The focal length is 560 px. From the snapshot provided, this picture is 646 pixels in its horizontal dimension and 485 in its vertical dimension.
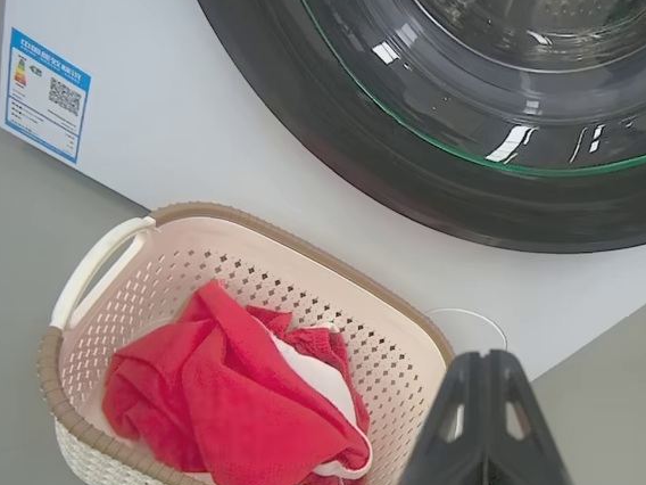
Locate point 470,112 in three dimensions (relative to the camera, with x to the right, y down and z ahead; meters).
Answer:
(0.104, -0.094, 0.392)

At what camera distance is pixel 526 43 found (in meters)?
0.379

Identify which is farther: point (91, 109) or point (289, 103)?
point (91, 109)

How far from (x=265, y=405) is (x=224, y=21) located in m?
0.248

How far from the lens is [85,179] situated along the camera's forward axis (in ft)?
1.989

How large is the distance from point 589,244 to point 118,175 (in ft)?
1.348

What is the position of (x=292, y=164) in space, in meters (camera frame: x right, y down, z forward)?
(-0.021, -0.063, 0.483)

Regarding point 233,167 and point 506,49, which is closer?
point 506,49

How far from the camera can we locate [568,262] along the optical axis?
45.1 centimetres

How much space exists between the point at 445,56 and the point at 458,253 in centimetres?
17.1

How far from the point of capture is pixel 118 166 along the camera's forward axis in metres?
0.549

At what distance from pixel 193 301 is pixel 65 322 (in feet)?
0.426

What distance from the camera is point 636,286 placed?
0.442 metres

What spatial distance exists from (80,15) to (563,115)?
0.355 metres

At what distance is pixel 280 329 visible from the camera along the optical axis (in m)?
0.512

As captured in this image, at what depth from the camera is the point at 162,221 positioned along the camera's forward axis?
1.458 feet

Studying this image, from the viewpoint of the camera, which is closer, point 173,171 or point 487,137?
point 487,137

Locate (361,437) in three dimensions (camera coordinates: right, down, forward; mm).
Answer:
(25, 132, 378)

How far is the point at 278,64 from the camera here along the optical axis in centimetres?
39.0

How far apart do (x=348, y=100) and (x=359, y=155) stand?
3.9cm

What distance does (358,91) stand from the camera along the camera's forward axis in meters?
0.390
